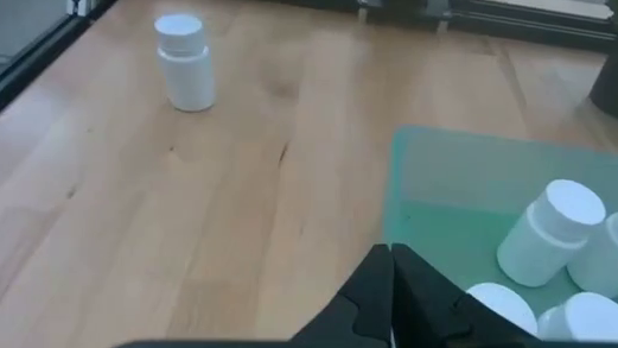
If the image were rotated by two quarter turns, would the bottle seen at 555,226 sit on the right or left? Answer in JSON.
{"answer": "left"}

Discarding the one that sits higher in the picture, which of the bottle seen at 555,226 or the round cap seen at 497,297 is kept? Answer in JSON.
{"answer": "the round cap"}

